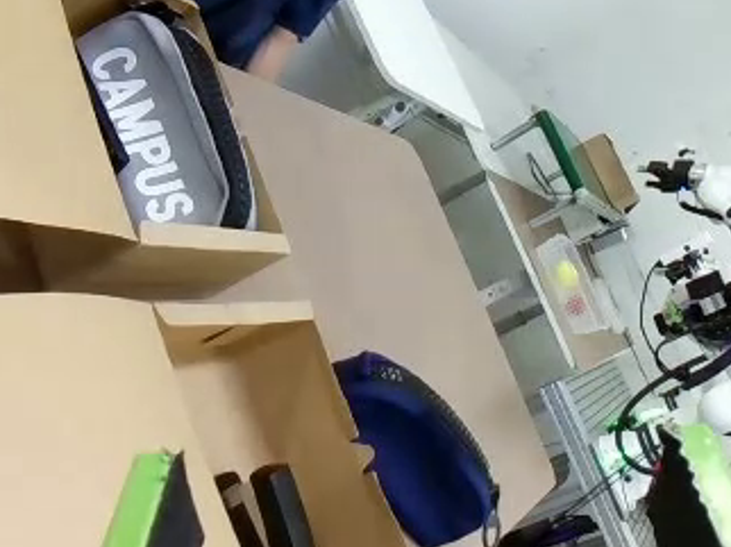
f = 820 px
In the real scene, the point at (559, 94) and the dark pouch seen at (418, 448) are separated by 309.9 centimetres, point to point.
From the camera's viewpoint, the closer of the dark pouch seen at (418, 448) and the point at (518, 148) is the dark pouch seen at (418, 448).
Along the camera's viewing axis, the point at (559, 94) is 359.7 centimetres out.
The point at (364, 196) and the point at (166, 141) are 46.9 centimetres apart.
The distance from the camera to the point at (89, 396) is 36.5 centimetres.
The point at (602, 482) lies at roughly 194.7 centimetres from the camera.
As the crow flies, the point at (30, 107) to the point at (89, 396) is 16.9 centimetres.
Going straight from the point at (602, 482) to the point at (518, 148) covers 106.1 centimetres.
